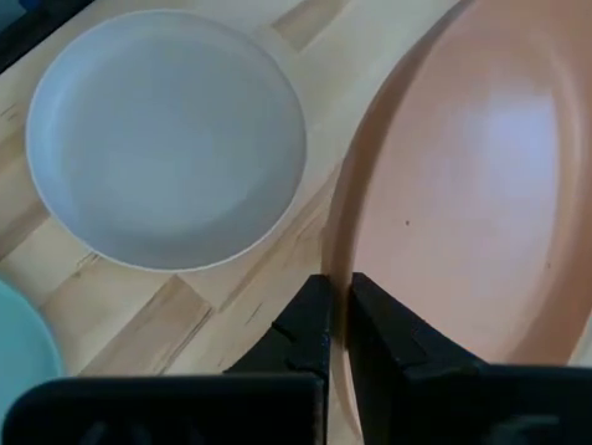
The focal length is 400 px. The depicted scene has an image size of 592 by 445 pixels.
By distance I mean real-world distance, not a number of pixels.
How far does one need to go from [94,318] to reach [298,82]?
0.749 ft

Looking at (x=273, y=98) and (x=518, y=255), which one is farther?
(x=273, y=98)

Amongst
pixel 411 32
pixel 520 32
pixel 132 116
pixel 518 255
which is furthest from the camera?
pixel 411 32

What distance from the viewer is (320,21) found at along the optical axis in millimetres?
331

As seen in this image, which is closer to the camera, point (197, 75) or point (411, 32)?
point (197, 75)

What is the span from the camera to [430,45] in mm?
101

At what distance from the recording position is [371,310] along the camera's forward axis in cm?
8.2

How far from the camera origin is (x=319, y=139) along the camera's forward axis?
1.040ft

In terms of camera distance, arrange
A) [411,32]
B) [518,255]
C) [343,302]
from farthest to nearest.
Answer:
[411,32], [518,255], [343,302]

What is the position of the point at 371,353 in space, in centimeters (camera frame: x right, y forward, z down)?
(1.4, 7.4, 2.4)

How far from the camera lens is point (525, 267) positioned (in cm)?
16.7

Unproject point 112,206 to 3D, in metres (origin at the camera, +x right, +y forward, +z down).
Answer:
(-0.127, 0.280, -0.011)

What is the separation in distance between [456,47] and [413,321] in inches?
3.48

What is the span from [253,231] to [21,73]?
0.197 metres

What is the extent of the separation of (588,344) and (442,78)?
33.1cm

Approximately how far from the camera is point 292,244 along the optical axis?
302 mm

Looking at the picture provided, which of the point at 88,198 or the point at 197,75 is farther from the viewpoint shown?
the point at 197,75

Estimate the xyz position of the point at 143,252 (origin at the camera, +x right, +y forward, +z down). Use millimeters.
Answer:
(-103, 273, 21)

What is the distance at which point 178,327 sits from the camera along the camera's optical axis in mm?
280

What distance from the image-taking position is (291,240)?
0.993ft

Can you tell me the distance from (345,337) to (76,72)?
283mm

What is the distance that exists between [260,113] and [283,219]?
0.083 meters

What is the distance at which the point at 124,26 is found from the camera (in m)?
0.288
